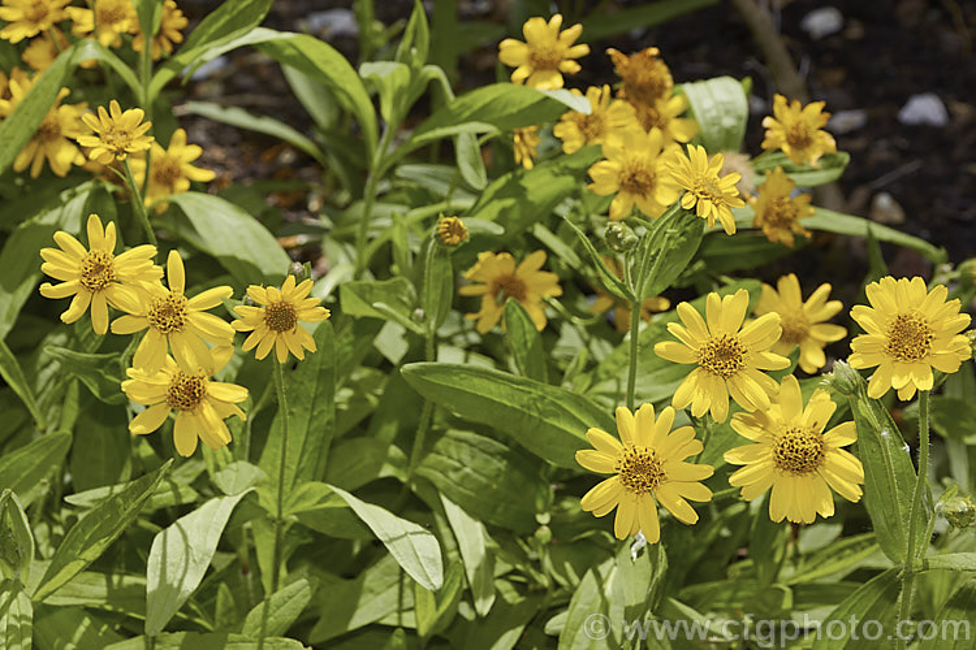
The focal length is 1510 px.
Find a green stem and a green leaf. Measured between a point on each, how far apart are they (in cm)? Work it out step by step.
Green stem: pixel (633, 351), depth: about 52.2 cm
Green leaf: pixel (512, 407), depth: about 55.3 cm
Gap across the image: about 4.7 cm
Depth gap = 55.3 - 52.2 = 3.1 cm
Distance = sqrt(gap across the image^2 + depth gap^2) = sqrt(4.7^2 + 3.1^2) = 5.6 cm
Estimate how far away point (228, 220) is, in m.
0.629
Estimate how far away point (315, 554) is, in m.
0.600
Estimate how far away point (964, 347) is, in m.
0.470
